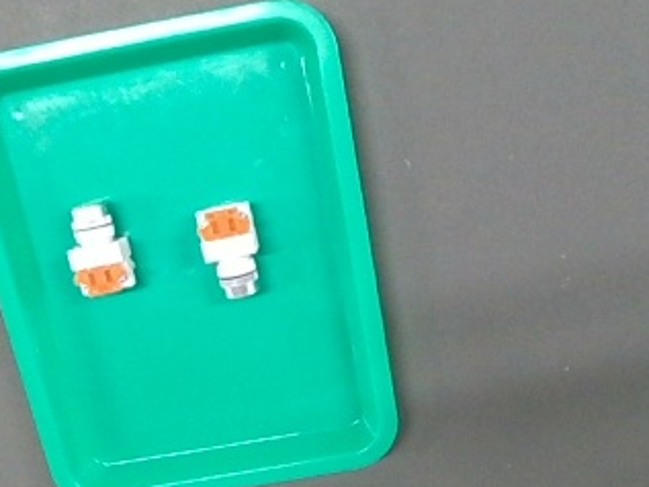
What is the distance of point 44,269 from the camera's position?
58.3cm

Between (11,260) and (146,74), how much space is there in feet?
0.53

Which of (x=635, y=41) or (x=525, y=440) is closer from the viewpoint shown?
(x=635, y=41)

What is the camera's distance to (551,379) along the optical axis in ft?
1.97

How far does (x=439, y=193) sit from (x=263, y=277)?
14.1 centimetres

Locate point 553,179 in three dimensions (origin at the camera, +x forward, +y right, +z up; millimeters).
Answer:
(575, 163, 44)

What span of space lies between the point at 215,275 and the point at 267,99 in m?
0.13

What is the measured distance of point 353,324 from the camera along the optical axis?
1.899ft

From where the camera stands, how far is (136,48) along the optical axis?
1.787ft

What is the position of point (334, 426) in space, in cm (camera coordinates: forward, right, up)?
(60.1, 0.8, -14.2)

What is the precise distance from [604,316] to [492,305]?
0.280 feet

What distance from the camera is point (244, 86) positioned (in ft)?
1.85

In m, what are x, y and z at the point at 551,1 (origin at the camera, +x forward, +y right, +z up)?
(0.557, 0.152, 0.160)

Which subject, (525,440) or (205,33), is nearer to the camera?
(205,33)

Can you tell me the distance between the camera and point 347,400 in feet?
1.96

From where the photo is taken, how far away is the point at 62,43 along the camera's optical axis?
0.54 metres

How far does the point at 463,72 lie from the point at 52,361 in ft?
1.18

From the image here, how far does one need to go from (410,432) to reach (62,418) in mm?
265

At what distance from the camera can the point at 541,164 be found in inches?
22.59

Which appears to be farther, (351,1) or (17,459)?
(17,459)

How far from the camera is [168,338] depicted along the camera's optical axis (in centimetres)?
59.3
